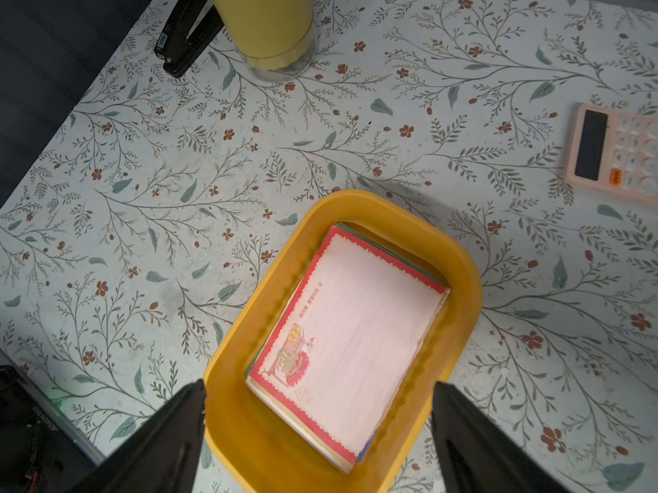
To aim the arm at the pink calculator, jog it 29cm right and 5cm up.
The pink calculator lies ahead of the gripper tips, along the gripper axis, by 23cm.
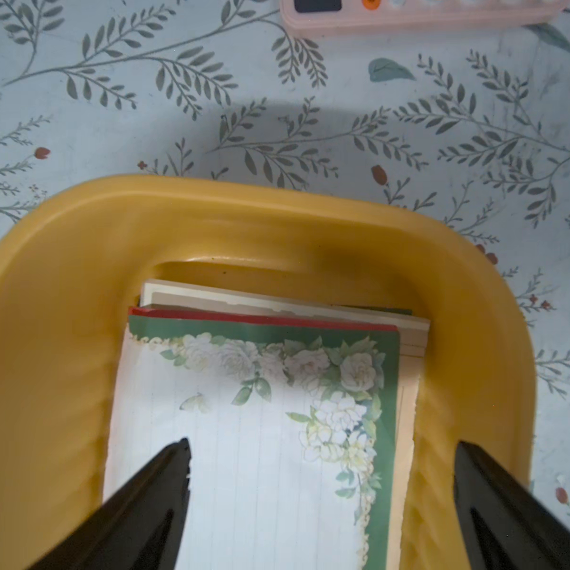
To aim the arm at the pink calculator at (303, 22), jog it 1cm left and 12cm up.
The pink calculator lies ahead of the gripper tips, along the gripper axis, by 11cm.
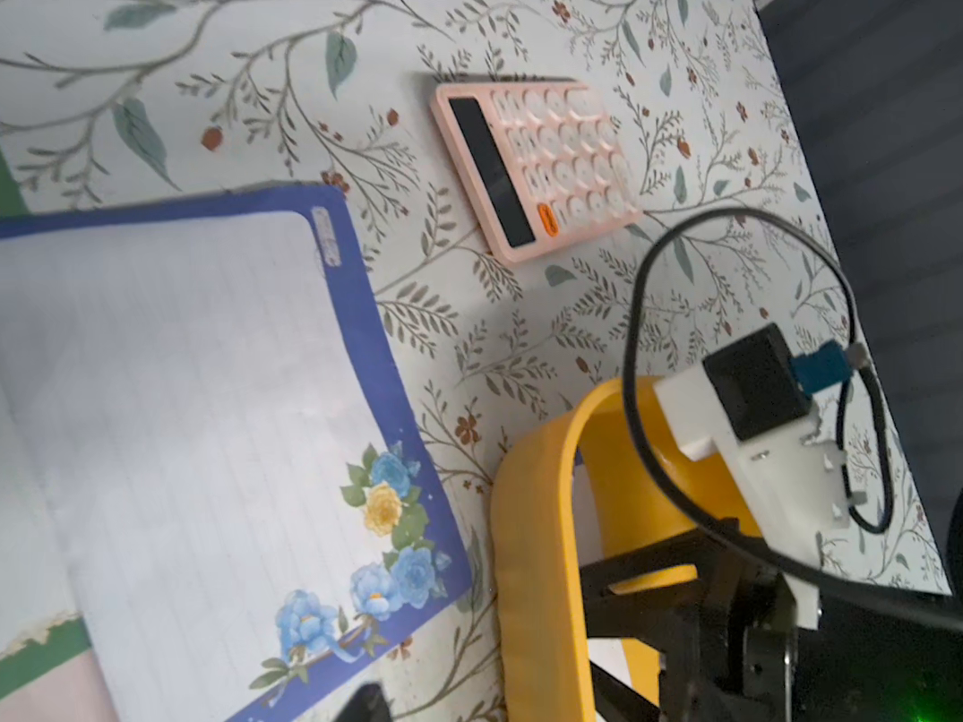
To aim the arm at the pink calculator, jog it 0cm left and 5cm up.
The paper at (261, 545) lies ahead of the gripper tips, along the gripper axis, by 10cm.
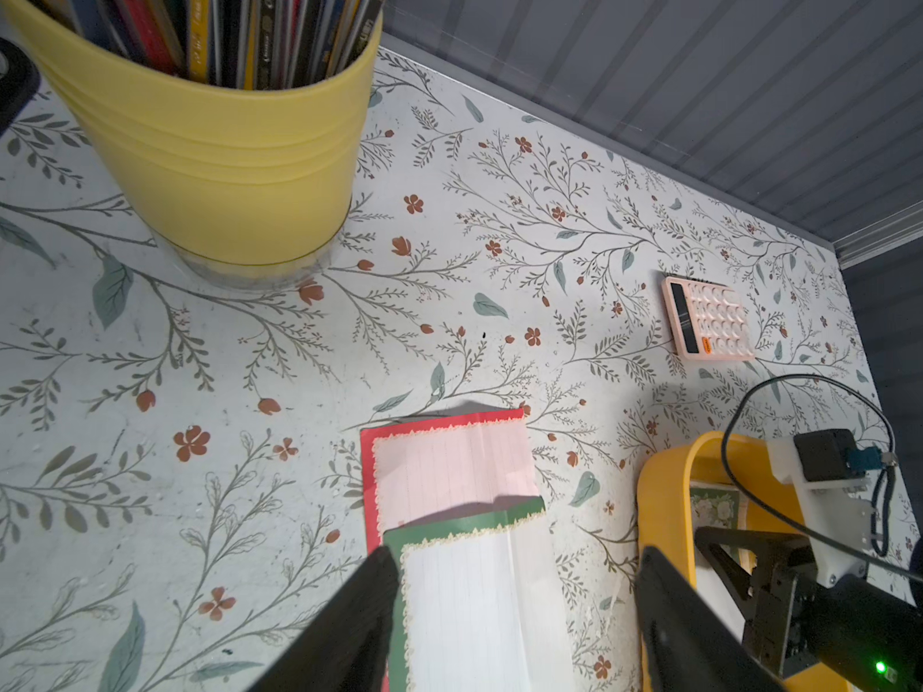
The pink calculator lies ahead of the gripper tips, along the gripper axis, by 34cm.
